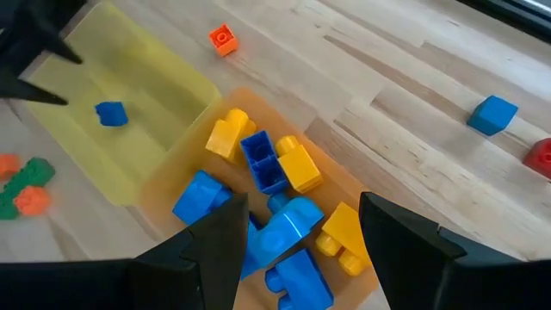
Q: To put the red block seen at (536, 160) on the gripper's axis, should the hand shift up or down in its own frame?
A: Down.
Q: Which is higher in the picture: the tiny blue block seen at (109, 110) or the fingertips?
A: The tiny blue block seen at (109, 110).
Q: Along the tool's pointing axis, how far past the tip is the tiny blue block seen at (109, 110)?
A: ~0.302 meters.
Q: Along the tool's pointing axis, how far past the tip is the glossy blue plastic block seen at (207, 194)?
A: ~0.207 meters.
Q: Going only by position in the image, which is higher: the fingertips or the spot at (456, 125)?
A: The spot at (456, 125).
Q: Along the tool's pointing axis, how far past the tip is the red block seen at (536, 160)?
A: ~0.184 meters.
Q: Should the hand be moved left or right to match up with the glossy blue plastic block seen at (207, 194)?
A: Left.
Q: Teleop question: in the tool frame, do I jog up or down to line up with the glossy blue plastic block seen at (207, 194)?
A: Down.
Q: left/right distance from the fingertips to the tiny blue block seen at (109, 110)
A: 0.259 meters left.
